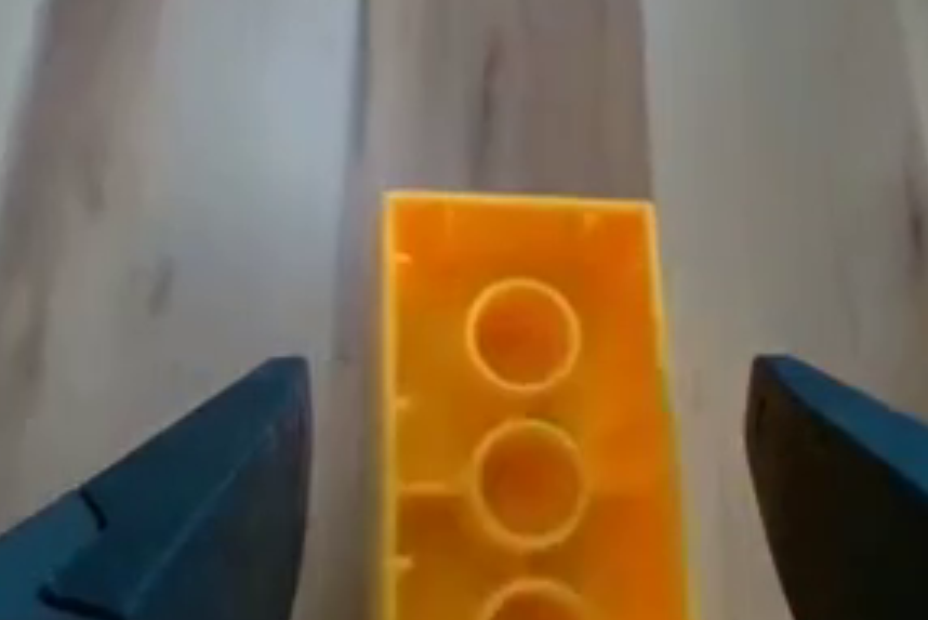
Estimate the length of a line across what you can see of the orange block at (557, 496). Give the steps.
Real span ≈ 3.2 cm
Endpoints: (378, 496), (679, 496)
Span in pixels = 679 - 378 = 301 px
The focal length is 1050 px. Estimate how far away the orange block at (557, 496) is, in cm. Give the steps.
Distance = focal length * real span / span in pixels = 1050 * 3.2 / 301 = 11.2 cm
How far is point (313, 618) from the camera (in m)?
0.122
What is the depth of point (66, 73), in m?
0.145
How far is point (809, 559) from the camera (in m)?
0.092
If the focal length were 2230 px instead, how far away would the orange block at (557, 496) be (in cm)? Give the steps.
Distance = focal length * real span / span in pixels = 2230 * 3.2 / 301 = 23.7 cm
